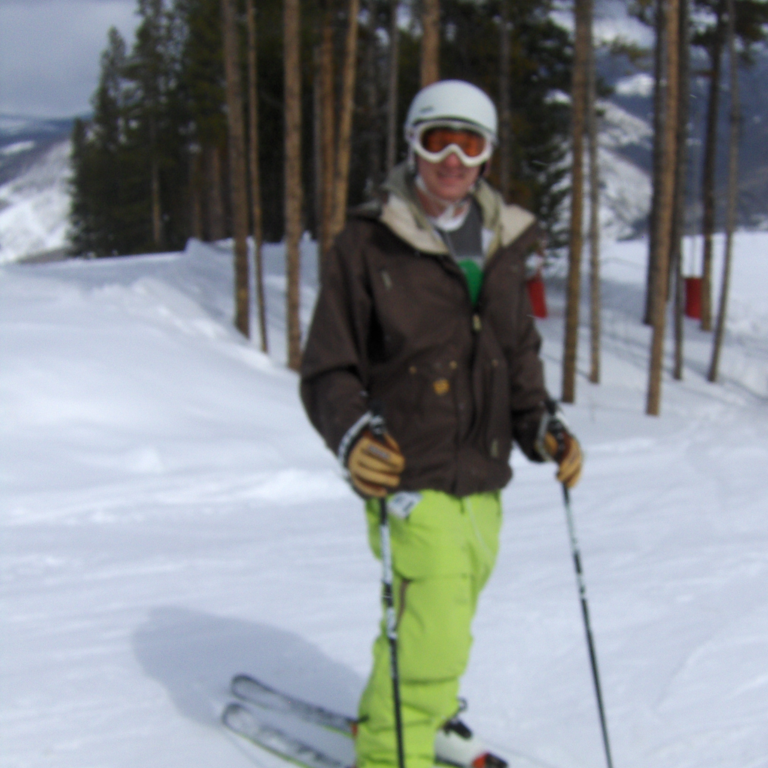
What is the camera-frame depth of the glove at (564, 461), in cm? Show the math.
Opposite edges: (549, 430), (572, 487)
Real size parallel to the image plane ≈ 14.8 cm
Size in the image = √((572 − 549)² + (487 − 430)²) = 61 px
Focal length ≈ 1270 px
Distance from the camera = focal length × real size / size in the image = 1270 × 14.8 / 61 = 308.1 cm
